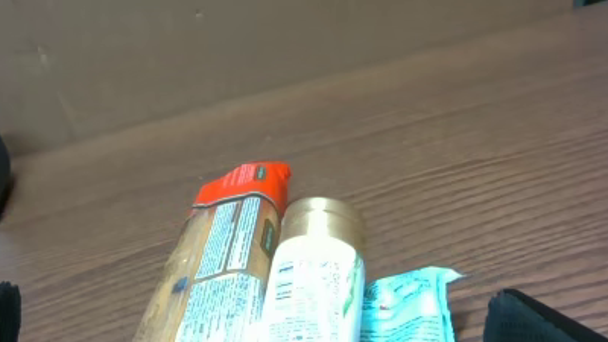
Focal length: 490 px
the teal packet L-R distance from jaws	7.8 cm right
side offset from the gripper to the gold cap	3.7 cm right
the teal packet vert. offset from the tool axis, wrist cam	11.9 cm down
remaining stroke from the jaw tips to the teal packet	10.3 cm
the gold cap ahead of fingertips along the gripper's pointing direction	14.8 cm
